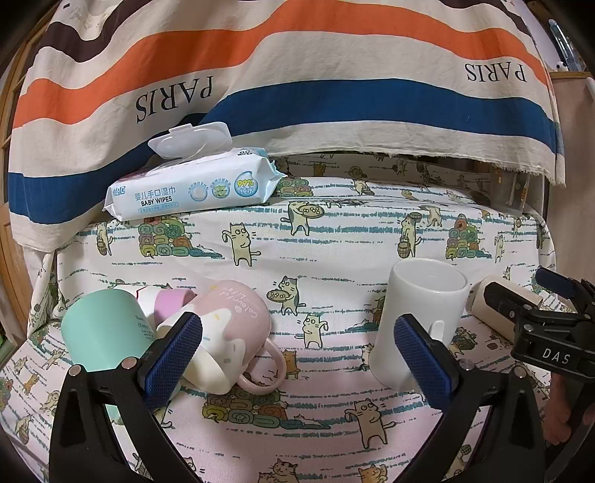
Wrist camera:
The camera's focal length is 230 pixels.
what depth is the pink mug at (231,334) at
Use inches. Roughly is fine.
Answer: 7 in
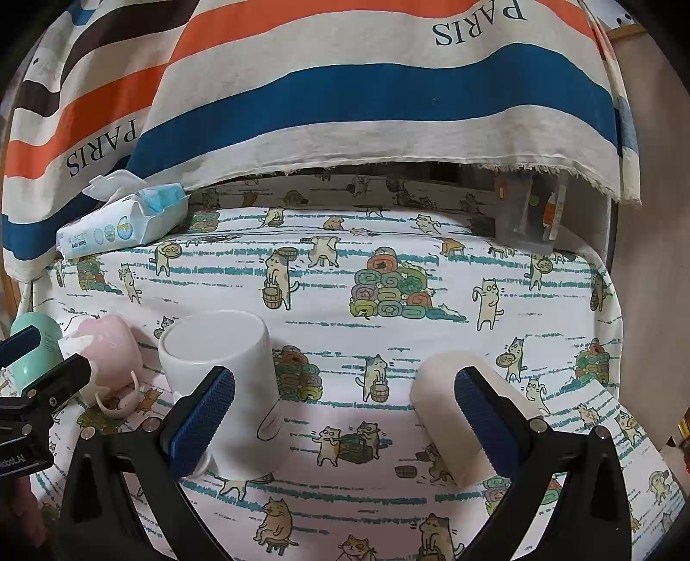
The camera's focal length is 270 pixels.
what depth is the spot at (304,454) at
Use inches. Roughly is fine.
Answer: 7 in
